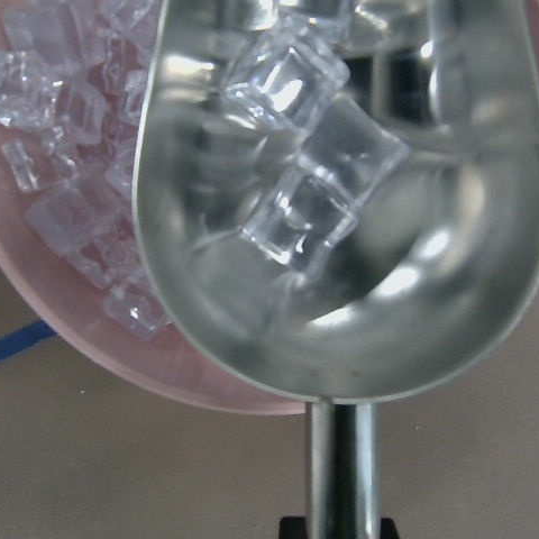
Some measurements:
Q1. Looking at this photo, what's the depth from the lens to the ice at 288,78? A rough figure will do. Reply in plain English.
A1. Estimated at 14 cm.

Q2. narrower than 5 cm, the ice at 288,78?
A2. Yes

